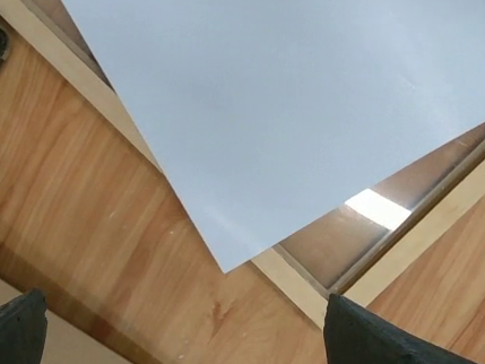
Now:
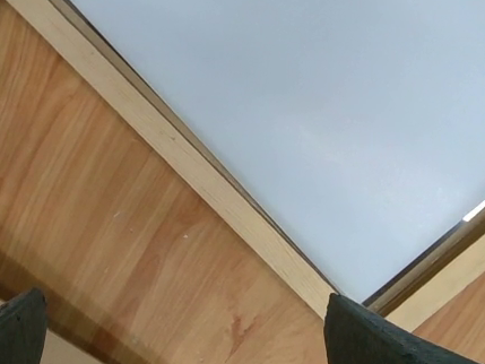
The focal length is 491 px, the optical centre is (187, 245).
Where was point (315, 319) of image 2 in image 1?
[286, 302]
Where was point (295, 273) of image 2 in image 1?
[265, 258]
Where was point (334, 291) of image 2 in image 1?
[298, 273]
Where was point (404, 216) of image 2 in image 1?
[354, 210]
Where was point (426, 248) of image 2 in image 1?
[375, 236]
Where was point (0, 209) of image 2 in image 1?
[10, 212]
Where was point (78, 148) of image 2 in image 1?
[79, 159]
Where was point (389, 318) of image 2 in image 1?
[345, 295]
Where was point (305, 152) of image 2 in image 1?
[271, 158]
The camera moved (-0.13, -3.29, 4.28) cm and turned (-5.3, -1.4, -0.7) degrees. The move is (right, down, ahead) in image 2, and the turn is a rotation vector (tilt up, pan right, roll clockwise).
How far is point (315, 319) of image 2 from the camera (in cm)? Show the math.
In image 1: (286, 302)
Lens distortion: small
Corrected for the turn = (286, 302) rotated by (5.3, 1.4, 0.7) degrees = (297, 258)
Disparity in y = 258 - 319 = -61 px
Pixels from centre = 258 - 245 = 13 px
Depth = (focal length * move down - pixels from centre * move ahead) / disparity = (491 * (-3.29) - 13 * 4.28) / (-61) = (-1615.39 - 55.64) / (-61) = -1671.03 / (-61) = 27.4 cm
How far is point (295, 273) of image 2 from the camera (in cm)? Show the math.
In image 1: (265, 258)
Lens distortion: small
Corrected for the turn = (265, 258) rotated by (5.3, 1.4, 0.7) degrees = (278, 214)
Disparity in y = 214 - 273 = -59 px
Pixels from centre = 214 - 245 = -31 px
Depth = (focal length * move down - pixels from centre * move ahead) / disparity = (491 * (-3.29) - (-31) * 4.28) / (-59) = (-1615.39 - (-132.68)) / (-59) = -1482.71 / (-59) = 25.1 cm
